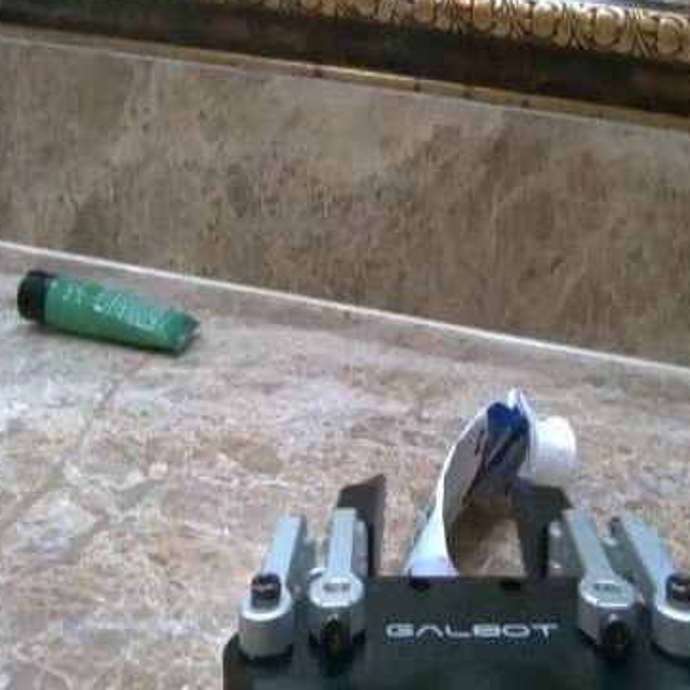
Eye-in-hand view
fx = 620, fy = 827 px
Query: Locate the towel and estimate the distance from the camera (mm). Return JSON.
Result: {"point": null, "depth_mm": null}
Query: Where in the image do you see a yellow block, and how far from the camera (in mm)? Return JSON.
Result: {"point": null, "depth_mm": null}
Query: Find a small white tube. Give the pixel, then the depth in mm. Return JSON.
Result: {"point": [475, 479], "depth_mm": 274}
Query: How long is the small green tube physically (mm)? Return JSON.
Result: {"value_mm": 104}
